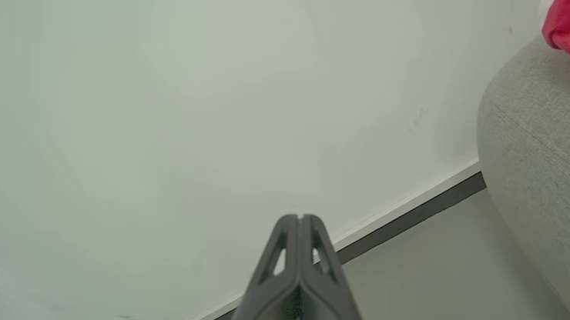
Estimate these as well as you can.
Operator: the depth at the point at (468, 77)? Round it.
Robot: 63 centimetres or so.
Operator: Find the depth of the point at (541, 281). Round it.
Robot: Around 52 centimetres.
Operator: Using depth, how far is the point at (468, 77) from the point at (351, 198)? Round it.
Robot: Roughly 30 centimetres.
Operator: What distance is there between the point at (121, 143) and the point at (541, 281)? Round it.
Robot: 73 centimetres or so.
